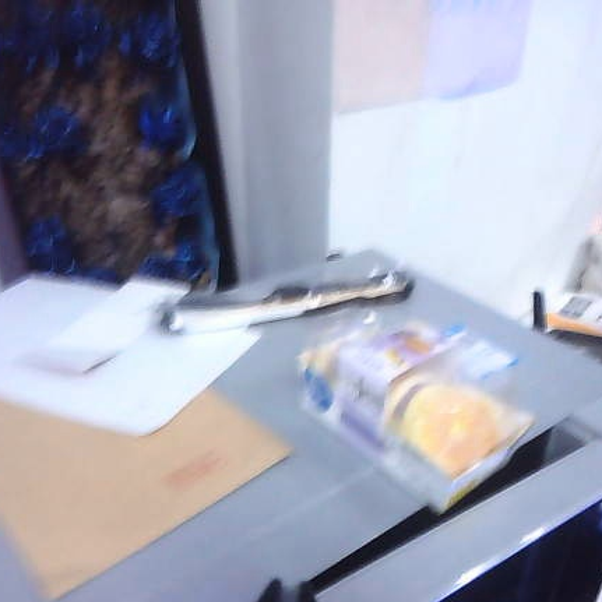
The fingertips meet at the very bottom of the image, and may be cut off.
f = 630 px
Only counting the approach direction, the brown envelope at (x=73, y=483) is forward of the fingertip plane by 0.20m.
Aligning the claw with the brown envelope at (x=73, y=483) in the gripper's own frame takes 0.14m left and 0.16m down.
